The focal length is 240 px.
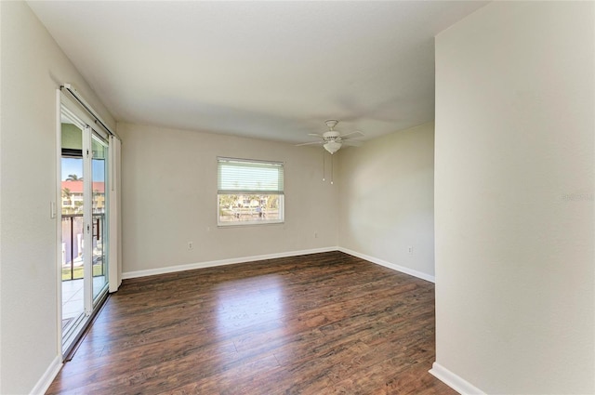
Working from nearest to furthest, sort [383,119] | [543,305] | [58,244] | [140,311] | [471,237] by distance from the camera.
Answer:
[543,305], [471,237], [58,244], [140,311], [383,119]

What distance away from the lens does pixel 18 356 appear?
1.37 metres

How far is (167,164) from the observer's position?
13.7 feet

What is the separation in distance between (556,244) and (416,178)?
2961mm

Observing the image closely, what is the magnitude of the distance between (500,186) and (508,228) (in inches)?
9.7

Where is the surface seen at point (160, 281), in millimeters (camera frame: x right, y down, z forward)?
(-2146, 1309, 3756)

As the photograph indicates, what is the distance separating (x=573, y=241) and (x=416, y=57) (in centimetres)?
167

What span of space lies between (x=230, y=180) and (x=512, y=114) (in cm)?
421

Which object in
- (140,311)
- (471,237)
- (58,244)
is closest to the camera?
(471,237)

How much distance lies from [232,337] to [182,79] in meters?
2.56

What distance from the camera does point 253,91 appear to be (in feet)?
8.77

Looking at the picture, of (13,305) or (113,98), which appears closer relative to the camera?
(13,305)

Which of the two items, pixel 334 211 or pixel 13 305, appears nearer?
pixel 13 305

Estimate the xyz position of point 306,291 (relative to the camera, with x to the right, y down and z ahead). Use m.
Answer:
(0.12, 1.32, 3.37)

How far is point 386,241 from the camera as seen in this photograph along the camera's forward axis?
4.64 metres

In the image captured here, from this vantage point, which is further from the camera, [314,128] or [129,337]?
[314,128]

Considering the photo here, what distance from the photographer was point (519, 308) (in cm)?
135

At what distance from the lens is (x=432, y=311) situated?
2770mm

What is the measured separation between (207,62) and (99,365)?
261cm

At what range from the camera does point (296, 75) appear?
232 centimetres

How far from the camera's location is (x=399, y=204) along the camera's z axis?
14.4 feet

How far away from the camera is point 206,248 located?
4469mm

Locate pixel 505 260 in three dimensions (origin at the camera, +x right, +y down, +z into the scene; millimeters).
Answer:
(1221, 371, 1410)
